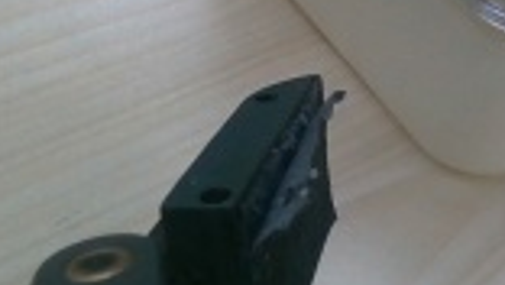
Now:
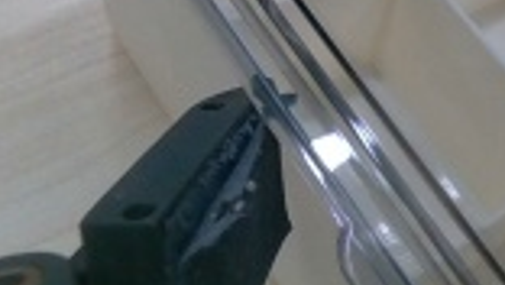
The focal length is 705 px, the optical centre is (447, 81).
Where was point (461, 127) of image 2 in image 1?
out of view
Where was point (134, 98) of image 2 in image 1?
out of view
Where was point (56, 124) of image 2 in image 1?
out of view
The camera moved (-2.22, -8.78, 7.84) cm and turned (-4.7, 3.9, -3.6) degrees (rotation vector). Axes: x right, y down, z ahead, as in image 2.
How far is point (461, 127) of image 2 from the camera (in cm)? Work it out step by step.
Match in image 1: out of view, so can't triangulate
Depth ~ 17.6 cm
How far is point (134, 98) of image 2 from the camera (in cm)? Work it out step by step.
Match in image 1: out of view, so can't triangulate
Depth ~ 18.0 cm
